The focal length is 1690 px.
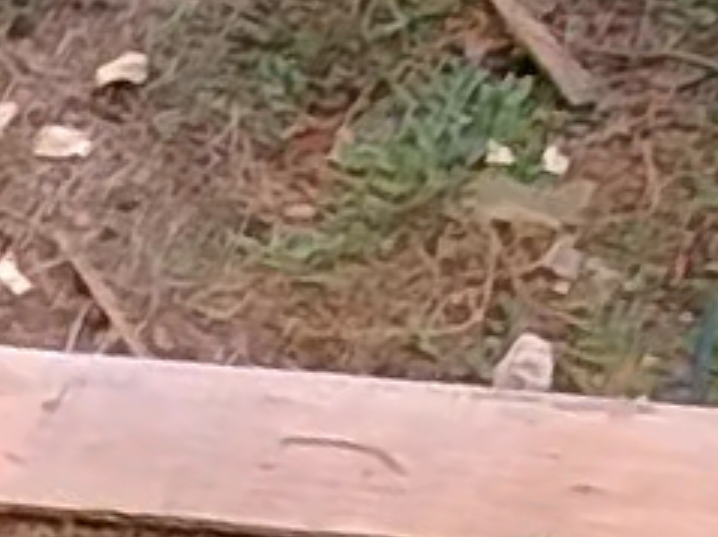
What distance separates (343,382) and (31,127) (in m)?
0.315

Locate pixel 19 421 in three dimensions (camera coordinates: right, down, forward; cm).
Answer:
(-16.9, 7.6, 87.0)

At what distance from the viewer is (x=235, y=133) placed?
1.039 m

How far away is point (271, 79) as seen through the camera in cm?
106.3

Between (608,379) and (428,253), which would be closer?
(608,379)

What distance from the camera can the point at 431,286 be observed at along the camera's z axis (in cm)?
91.6

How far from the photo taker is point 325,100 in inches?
41.05

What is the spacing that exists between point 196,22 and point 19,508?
1.247ft

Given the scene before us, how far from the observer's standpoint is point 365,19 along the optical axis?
1080 millimetres

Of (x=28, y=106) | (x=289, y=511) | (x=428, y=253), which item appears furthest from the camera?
(x=28, y=106)

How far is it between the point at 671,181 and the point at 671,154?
0.025 metres

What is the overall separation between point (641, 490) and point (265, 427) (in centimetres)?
18.8

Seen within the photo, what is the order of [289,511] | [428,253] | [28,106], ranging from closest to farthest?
[289,511]
[428,253]
[28,106]

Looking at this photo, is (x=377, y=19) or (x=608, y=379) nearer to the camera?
(x=608, y=379)

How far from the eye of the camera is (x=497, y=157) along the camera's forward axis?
3.198 feet

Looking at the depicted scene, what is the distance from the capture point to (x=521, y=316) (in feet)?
2.902

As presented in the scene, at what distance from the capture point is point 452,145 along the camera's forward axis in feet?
3.260

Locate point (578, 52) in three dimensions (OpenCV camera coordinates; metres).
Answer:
(0.135, -0.133, 1.031)

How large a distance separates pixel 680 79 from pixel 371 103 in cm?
18.8

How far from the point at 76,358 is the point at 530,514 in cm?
25.5

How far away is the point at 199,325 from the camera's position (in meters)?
0.931

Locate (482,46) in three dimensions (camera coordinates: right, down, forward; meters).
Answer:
(0.077, -0.139, 1.049)
